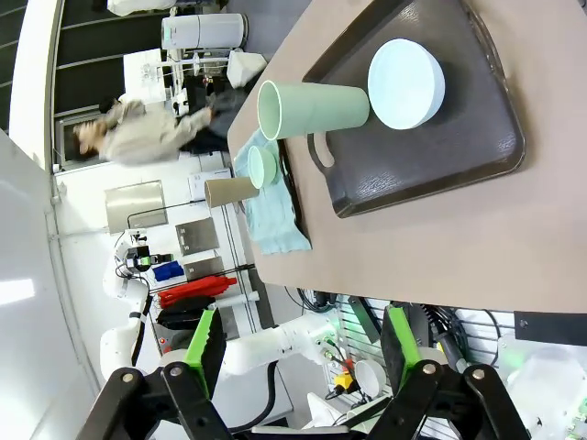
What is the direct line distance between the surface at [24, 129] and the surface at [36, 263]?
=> around 1.68 m
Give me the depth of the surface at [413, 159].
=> around 0.44 m
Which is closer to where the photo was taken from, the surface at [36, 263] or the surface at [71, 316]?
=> the surface at [36, 263]
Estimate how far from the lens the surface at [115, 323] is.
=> around 3.90 m
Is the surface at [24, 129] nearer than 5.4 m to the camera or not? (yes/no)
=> yes
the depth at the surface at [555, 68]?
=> around 0.23 m
